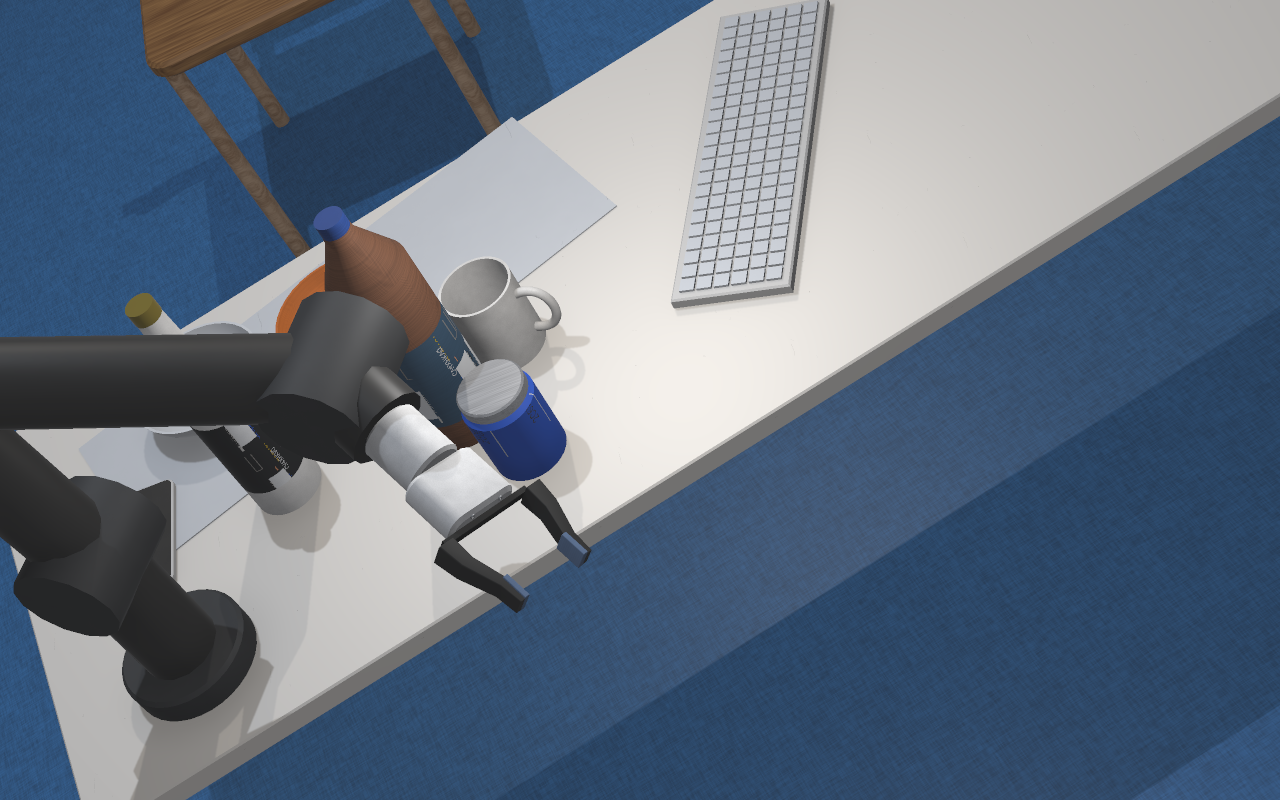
Q1. How far is the jar near x=511, y=420 from where the picture was taken?
A1. 1.95 metres.

Q2. Compute the depth of the keyboard near x=753, y=156 in camera coordinates.
A2. 2.17 metres.

Q3. Estimate the distance from the camera to the mug near x=496, y=311.
A3. 2.06 metres.

Q4. Tell me how far into the scene point x=774, y=46 sits, measured from the camera.
A4. 2.27 metres.

